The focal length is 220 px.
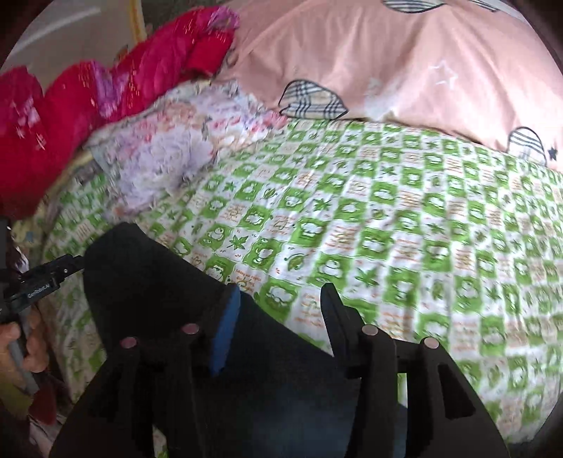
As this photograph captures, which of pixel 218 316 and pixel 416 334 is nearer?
pixel 218 316

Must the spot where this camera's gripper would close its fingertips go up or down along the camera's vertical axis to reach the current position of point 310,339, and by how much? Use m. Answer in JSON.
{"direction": "down", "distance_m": 0.059}

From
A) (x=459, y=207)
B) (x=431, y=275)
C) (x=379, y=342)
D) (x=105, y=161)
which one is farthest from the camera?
(x=105, y=161)

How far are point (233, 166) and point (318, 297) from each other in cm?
30.6

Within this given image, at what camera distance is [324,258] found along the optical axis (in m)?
0.236

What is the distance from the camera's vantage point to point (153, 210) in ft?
1.213

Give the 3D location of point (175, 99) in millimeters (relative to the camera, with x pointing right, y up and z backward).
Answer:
(-277, 353, -447)

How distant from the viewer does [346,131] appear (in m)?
0.397

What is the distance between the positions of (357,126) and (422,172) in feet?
0.574

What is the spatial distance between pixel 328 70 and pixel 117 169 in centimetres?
50.5

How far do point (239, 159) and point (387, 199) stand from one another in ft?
0.965

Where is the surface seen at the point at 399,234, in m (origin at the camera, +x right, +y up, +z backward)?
(0.147, -0.002, -0.235)

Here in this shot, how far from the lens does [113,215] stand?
0.358 metres

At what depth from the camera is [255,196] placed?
33.1 centimetres

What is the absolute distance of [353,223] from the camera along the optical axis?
260 mm

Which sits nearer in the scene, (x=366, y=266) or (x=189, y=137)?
(x=366, y=266)

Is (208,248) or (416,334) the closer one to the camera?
(416,334)

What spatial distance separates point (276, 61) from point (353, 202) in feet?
1.312

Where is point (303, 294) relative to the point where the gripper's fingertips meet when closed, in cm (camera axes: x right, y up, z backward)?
(2.3, -2.5, -8.0)

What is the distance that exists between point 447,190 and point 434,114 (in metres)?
0.174

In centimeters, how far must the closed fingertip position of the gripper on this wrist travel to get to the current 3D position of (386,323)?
11.6

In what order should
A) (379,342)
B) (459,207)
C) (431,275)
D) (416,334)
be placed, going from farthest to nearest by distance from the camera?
(459,207), (431,275), (416,334), (379,342)

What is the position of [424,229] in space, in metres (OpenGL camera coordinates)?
(0.186, 0.004, -0.233)

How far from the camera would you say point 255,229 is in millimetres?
287

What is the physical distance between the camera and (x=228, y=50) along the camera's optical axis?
416 millimetres

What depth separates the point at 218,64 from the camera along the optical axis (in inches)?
17.31

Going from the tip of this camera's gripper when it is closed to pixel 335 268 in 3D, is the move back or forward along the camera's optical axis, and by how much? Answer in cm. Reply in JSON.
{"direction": "forward", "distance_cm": 9.5}
